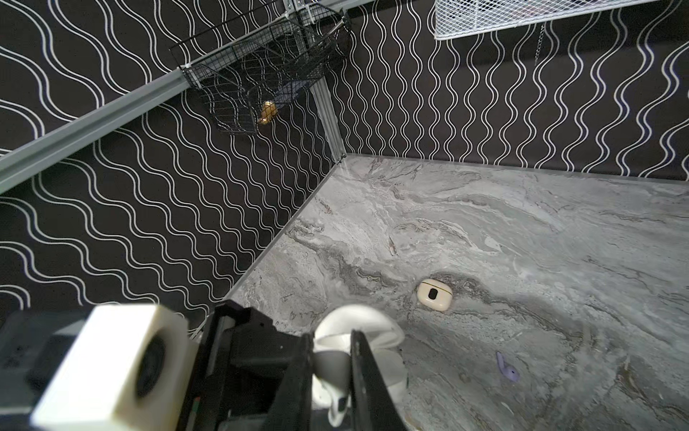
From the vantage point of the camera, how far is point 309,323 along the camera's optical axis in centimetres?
45.9

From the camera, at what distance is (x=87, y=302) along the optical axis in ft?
1.331

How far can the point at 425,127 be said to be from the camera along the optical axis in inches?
26.45

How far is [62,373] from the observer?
6.7cm

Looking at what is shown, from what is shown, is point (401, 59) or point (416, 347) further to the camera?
point (401, 59)

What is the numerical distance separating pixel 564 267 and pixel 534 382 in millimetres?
189

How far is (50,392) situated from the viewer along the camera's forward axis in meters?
0.064

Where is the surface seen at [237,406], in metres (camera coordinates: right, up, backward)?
(-0.050, -0.100, -0.129)

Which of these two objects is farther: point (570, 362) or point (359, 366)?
point (570, 362)

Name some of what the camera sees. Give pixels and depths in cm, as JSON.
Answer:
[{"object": "marble table", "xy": [522, 223], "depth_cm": 46.8}, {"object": "cream case", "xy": [434, 295], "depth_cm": 40.3}, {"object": "lavender earbud", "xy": [507, 367], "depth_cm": 32.8}]

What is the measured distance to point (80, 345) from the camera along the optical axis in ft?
0.237

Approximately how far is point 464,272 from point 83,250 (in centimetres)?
65.0

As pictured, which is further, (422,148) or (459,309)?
(422,148)

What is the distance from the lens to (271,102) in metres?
0.472

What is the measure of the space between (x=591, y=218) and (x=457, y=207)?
0.711ft

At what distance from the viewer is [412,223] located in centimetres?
54.9

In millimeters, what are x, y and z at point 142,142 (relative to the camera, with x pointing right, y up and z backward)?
(-336, 111, -428)

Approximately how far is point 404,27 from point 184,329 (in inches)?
26.24
